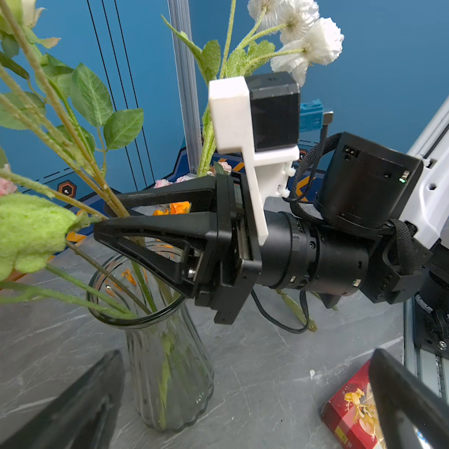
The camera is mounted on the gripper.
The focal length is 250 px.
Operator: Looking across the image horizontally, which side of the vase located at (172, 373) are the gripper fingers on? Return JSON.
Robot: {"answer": "right"}
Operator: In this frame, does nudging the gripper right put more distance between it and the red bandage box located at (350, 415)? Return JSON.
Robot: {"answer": false}
